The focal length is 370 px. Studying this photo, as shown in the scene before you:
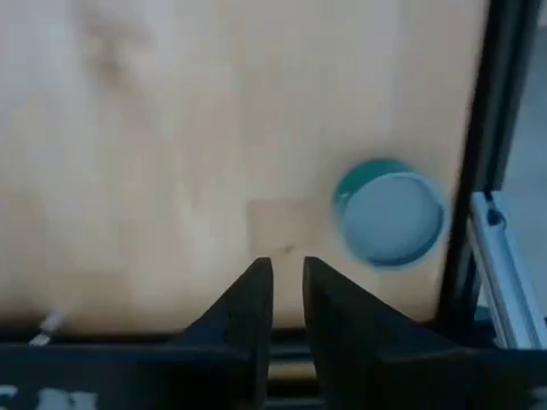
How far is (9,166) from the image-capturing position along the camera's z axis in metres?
0.23

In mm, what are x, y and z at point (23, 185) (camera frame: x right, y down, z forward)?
(-170, -14, 238)

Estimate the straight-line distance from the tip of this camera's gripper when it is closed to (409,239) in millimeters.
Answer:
151

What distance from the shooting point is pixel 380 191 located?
22.4 cm

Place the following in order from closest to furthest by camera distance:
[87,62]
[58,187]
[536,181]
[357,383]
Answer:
[357,383]
[87,62]
[58,187]
[536,181]

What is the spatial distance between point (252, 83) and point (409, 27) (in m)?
0.10

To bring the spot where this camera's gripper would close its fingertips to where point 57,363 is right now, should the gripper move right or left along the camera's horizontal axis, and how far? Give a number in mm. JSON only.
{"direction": "left", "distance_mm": 23}

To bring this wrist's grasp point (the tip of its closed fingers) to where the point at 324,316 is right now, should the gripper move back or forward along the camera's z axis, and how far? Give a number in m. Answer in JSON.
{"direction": "back", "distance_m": 0.027}

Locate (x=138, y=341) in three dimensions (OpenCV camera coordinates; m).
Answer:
(-0.109, 0.110, 0.287)

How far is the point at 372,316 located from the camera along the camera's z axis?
0.07 meters

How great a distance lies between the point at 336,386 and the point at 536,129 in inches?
9.96

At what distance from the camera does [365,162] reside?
0.815ft

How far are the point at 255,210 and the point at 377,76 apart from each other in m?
0.11

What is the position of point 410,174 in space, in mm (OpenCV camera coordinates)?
(78, -17, 216)

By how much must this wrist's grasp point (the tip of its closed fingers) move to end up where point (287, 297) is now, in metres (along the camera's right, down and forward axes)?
(0.008, 0.051, 0.175)

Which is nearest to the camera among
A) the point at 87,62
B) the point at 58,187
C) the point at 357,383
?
the point at 357,383

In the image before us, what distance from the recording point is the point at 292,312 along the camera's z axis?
290 mm

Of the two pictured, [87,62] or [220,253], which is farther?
[220,253]

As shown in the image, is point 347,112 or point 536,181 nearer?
point 347,112

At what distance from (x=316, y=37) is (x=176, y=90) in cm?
8.9

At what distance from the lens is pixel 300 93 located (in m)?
0.23

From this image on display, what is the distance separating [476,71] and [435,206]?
0.09 meters

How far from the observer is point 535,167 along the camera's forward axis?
263 mm

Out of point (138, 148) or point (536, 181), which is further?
point (536, 181)

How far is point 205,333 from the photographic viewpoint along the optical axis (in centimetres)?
6.1

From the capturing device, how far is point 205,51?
216mm

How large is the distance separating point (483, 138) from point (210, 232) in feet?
0.62
